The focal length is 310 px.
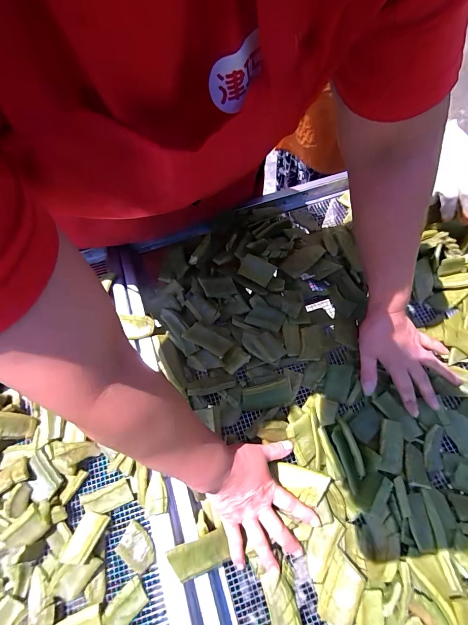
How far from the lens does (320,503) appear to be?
0.377 m

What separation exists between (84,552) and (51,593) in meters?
0.062

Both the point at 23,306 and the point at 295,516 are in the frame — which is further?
the point at 295,516

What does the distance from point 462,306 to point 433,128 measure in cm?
29.7

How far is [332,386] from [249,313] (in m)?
0.163

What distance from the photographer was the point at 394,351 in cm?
39.3

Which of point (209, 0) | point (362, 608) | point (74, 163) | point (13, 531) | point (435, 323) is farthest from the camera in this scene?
point (435, 323)

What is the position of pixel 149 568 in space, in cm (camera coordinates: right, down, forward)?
(-10.1, 30.6, 36.7)

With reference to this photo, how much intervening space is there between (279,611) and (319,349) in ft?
1.006

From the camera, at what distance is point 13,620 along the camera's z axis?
34.6cm

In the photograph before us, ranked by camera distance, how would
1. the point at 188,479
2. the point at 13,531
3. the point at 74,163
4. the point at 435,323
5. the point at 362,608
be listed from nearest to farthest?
the point at 74,163, the point at 188,479, the point at 362,608, the point at 13,531, the point at 435,323

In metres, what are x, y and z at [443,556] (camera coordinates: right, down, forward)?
(0.231, 0.269, 0.340)

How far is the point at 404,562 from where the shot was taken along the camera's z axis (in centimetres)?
34.5

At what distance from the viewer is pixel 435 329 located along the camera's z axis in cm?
45.0

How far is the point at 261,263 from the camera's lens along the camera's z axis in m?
0.489

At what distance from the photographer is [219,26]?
16.0 cm

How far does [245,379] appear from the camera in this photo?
1.511 feet

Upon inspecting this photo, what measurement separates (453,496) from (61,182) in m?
0.519

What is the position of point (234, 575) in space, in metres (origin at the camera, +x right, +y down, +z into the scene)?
(0.001, 0.307, 0.360)

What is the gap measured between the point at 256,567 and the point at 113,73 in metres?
0.474

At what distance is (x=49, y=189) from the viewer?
0.194m

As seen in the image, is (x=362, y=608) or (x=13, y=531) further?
(x=13, y=531)

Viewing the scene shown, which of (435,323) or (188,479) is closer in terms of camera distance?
(188,479)
